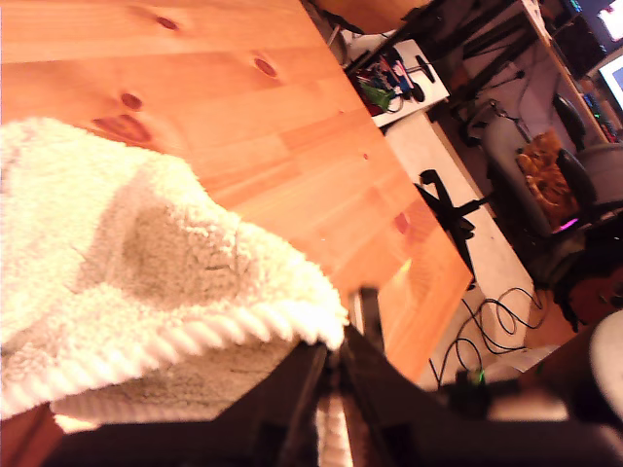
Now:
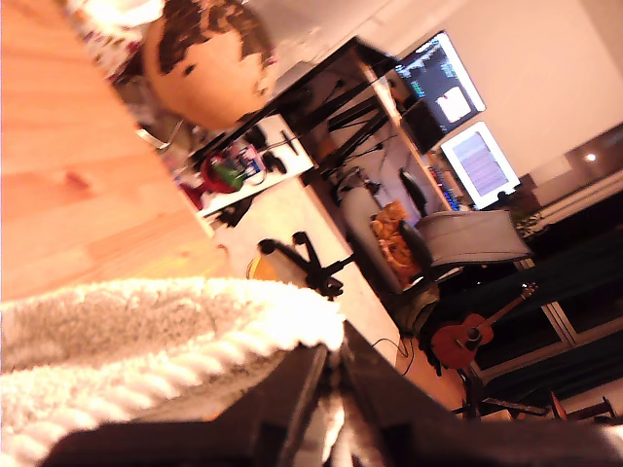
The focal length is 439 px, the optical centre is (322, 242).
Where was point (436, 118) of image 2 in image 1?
[596, 36]
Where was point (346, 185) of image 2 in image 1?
[479, 120]
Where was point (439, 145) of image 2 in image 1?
[597, 69]
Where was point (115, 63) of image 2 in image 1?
out of view
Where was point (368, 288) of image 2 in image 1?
[499, 234]
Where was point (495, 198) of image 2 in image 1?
out of view
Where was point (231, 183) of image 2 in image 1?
[378, 103]
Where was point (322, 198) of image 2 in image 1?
[450, 137]
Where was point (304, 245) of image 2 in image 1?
[432, 184]
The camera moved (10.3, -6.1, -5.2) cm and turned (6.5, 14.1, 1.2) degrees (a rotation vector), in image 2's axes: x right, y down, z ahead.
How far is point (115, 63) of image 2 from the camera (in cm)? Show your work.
Same point in image 1: out of view, so can't triangulate
Estimated depth ≈ 83.1 cm
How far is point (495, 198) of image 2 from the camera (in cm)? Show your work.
Same point in image 1: out of view, so can't triangulate
Estimated depth ≈ 348.6 cm
